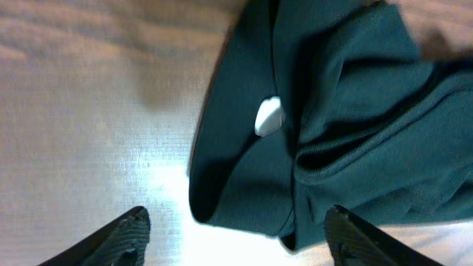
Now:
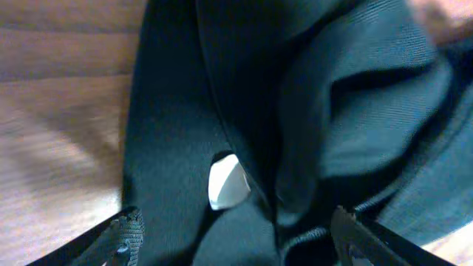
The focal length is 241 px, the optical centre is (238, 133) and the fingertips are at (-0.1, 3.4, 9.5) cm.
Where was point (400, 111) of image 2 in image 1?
[386, 84]
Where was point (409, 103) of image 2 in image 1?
[392, 80]
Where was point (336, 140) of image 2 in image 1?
[341, 94]
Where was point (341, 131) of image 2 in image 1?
[345, 89]
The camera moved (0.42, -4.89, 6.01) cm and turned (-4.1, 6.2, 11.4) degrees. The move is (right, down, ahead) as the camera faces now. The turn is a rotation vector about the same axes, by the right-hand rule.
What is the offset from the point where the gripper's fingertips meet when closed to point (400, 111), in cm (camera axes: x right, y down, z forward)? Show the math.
Same point in image 1: (386, 84)
Lens distortion: small
With the camera's turn undone = (386, 84) rotated by (4.1, -6.2, -11.4) degrees = (341, 44)
Disparity in y = 44 − 111 = -67 px
Pixels from centre = 44 − 133 = -89 px
Depth = (focal length × move down − pixels from centre × move ahead) ÷ disparity = (241 × (-4.89) − (-89) × 6.01) ÷ (-67) = (-1178.49 − (-534.89)) ÷ (-67) = -643.6 ÷ (-67) = 9.6 cm
Right of the camera = (x − centre x) × depth ÷ focal length = (400 − 238) × 9.6 ÷ 241 = 6.5 cm
Down from the camera = (y − centre y) × depth ÷ focal length = (111 − 133) × 9.6 ÷ 241 = -0.9 cm
From the fingertips = (right, down, depth) − fingertips = (6.5, -0.9, 9.6) − (-0.1, 3.4, 9.5) = (6.6, -4.3, 0.1) cm
Between the fingers? no
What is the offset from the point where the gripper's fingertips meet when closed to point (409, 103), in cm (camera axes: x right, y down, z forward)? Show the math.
Same point in image 1: (392, 80)
Lens distortion: small
With the camera's turn undone = (392, 80) rotated by (4.1, -6.2, -11.4) degrees = (346, 39)
Disparity in y = 39 − 103 = -64 px
Pixels from centre = 39 − 133 = -94 px
Depth = (focal length × move down − pixels from centre × move ahead) ÷ disparity = (241 × (-4.89) − (-94) × 6.01) ÷ (-64) = (-1178.49 − (-564.94)) ÷ (-64) = -613.55 ÷ (-64) = 9.6 cm
Right of the camera = (x − centre x) × depth ÷ focal length = (409 − 238) × 9.6 ÷ 241 = 6.8 cm
Down from the camera = (y − centre y) × depth ÷ focal length = (103 − 133) × 9.6 ÷ 241 = -1.2 cm
From the fingertips = (right, down, depth) − fingertips = (6.8, -1.2, 9.6) − (-0.1, 3.4, 9.5) = (6.9, -4.6, 0.1) cm
Between the fingers? no
